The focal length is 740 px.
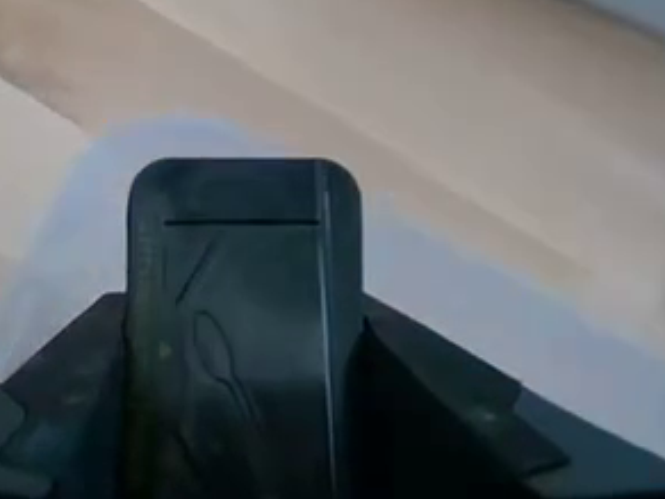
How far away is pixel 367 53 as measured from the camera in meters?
0.25

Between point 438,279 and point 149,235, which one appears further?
point 438,279

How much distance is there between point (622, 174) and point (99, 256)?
0.17 meters

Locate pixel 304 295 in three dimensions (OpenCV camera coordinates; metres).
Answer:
(-0.004, 0.005, 0.088)

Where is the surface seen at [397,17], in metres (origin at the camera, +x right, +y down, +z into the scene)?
(0.021, -0.080, 0.258)

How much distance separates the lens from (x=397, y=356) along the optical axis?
0.271ft

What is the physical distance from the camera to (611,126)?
27.0 cm

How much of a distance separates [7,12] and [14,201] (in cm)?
6.5

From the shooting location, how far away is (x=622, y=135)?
27.0 cm

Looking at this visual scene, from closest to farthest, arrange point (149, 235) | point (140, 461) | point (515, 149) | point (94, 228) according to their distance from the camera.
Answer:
point (140, 461) < point (149, 235) < point (94, 228) < point (515, 149)

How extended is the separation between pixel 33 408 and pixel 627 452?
0.167 ft

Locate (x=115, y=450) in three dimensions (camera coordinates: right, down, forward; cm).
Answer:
(-1.8, 1.7, 6.0)

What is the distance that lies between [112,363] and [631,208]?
22.3 cm

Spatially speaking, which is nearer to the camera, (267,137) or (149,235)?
(149,235)

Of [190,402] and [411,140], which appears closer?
[190,402]

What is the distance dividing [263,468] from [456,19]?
215 millimetres

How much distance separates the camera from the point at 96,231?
213 mm

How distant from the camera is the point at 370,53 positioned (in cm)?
25.2

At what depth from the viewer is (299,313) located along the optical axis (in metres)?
0.09

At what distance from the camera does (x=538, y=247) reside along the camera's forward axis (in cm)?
25.2

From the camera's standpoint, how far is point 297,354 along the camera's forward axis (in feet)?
0.28

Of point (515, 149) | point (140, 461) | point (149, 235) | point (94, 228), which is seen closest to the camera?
point (140, 461)

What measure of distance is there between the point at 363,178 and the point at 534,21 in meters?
0.09
